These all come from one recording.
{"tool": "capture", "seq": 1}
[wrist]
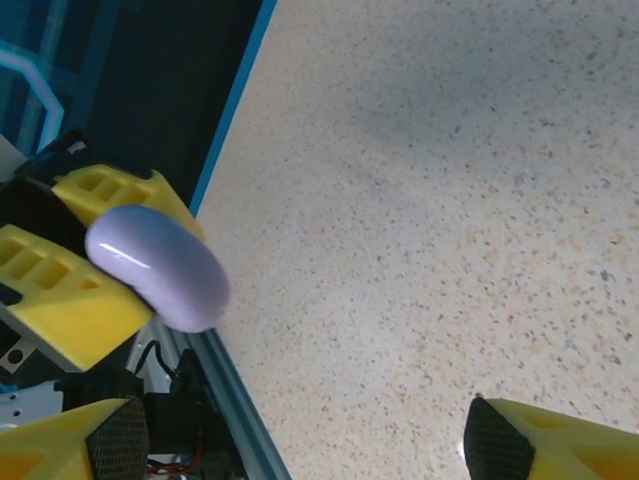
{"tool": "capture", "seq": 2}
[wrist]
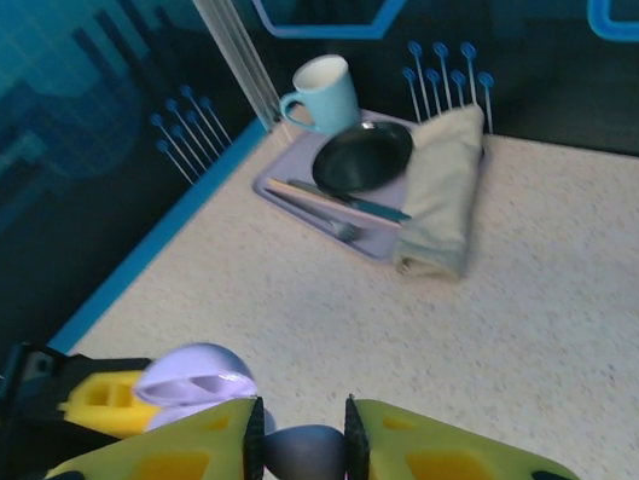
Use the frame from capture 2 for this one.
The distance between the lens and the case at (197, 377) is 16 centimetres.
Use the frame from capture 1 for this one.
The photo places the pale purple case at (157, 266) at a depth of 13 centimetres.
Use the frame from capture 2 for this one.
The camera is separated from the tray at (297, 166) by 75 centimetres.
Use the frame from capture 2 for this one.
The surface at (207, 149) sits 86 centimetres from the camera.
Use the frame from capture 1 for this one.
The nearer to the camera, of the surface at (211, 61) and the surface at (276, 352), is the surface at (276, 352).
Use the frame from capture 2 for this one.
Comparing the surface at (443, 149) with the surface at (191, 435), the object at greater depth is the surface at (443, 149).
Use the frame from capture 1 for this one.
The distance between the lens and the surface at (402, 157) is 36 centimetres.
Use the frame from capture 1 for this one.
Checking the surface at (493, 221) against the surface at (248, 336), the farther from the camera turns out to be the surface at (248, 336).
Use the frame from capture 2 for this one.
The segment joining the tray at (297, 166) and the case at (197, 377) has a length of 61 centimetres.
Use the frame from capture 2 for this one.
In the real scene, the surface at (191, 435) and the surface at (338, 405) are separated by 44 centimetres, point to point.
